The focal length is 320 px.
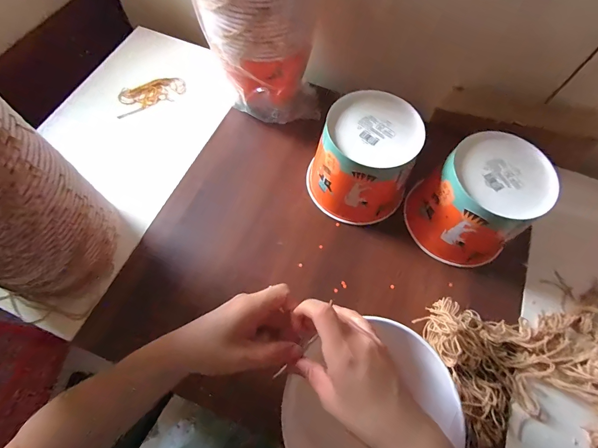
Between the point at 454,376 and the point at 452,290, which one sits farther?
the point at 452,290

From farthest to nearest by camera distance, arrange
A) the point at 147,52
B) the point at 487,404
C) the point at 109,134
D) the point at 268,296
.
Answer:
the point at 147,52 → the point at 109,134 → the point at 487,404 → the point at 268,296

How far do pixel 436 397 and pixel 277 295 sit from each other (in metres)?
0.18

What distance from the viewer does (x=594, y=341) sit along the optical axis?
442 millimetres

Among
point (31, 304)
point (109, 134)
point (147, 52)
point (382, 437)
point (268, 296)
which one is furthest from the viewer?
point (147, 52)

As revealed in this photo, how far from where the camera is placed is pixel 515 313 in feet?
1.56

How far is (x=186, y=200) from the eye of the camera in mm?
517

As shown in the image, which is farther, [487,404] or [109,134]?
[109,134]

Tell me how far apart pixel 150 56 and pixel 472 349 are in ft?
2.52

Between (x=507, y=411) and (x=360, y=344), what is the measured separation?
1.052 ft

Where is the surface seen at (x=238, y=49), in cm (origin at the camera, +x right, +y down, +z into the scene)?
(-8.6, -25.0, 45.8)

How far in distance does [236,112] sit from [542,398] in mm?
652

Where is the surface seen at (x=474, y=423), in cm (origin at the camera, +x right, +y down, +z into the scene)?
(21.9, 24.8, 39.9)

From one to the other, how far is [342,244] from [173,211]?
272mm

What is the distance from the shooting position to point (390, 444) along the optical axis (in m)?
0.22

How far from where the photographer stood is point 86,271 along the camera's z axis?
434 mm

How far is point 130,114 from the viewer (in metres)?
0.61

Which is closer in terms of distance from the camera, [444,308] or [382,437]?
[382,437]

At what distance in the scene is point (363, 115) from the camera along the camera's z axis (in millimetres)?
448

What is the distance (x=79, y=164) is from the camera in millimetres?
585

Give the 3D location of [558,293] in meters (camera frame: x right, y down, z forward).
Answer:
(0.393, 0.106, 0.485)

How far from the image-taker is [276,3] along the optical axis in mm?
408

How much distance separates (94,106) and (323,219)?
476 mm
